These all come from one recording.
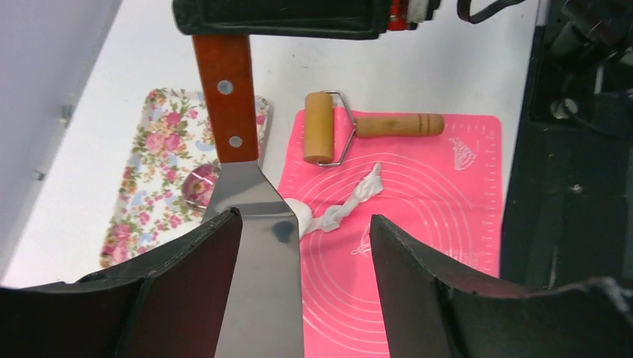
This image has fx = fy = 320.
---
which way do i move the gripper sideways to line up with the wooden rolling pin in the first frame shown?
right
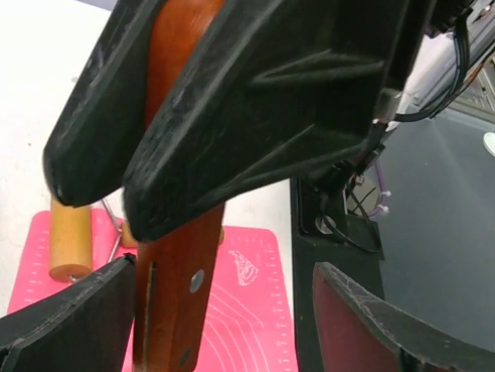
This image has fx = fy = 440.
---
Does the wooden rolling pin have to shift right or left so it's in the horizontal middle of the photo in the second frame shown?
right
